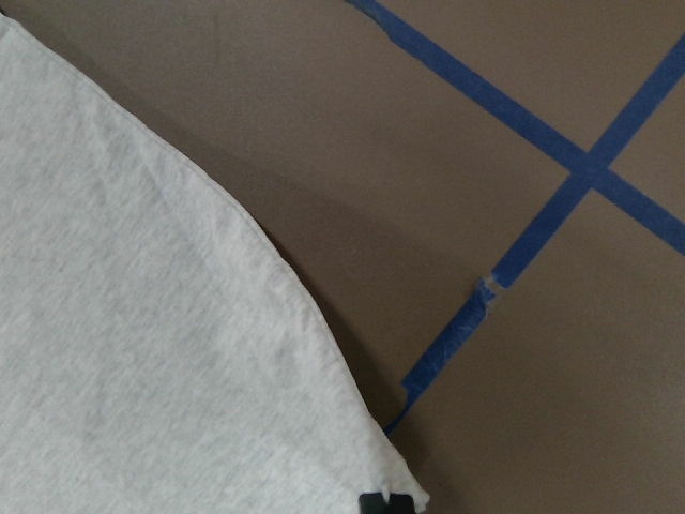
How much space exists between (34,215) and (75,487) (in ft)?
0.431

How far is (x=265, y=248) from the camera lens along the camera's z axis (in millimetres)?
216

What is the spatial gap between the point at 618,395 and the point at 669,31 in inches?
5.88

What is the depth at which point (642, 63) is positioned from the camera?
0.661 ft

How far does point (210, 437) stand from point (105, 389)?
0.056 metres

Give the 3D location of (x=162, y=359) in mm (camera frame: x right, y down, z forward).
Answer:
(-84, 48, 228)

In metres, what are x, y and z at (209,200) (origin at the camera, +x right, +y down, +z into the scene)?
(-0.061, -0.025, 0.225)

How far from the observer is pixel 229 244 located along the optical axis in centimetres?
22.3

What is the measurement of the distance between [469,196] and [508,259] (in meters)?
0.031

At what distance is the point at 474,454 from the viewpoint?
207 millimetres

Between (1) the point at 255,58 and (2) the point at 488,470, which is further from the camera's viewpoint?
(1) the point at 255,58

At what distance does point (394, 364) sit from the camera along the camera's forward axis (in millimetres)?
213

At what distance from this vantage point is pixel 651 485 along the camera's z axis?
0.196m

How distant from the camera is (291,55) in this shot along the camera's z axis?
0.225 m

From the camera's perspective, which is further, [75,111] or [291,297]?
[75,111]

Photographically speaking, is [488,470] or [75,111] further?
[75,111]

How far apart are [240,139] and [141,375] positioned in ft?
0.388

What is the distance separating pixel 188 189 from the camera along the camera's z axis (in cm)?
22.7

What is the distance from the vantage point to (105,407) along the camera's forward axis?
23.2 cm

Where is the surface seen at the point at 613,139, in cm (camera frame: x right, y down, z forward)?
(11.1, -4.7, 20.2)
